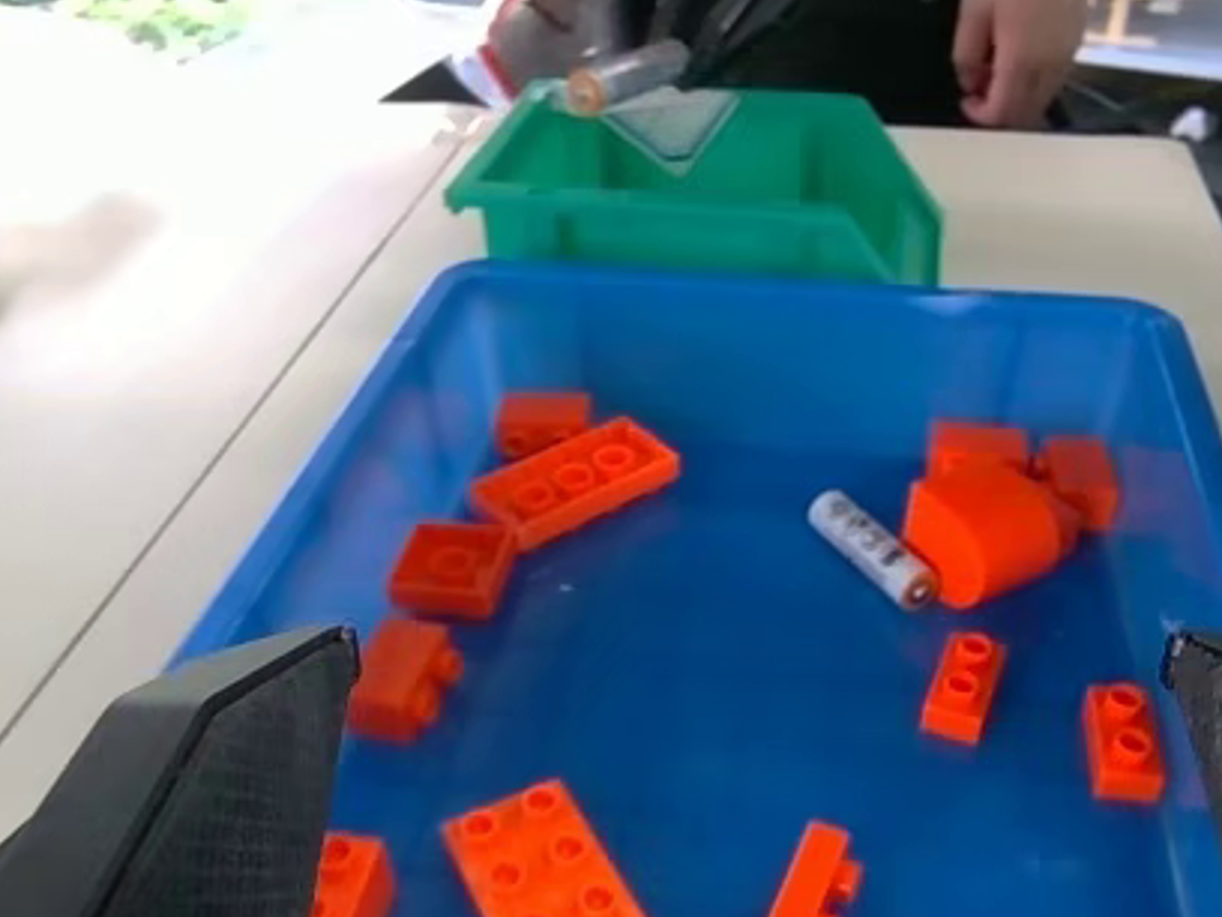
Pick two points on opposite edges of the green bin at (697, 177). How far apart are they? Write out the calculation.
Physical size ≈ 16.7 cm
Opposite edges: (467, 162), (927, 193)
Apparent size = √((927 - 467)² + (193 - 162)²) = 461 px
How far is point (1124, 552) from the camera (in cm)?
32.9
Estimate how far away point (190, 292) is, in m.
0.52
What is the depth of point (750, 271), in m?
0.38
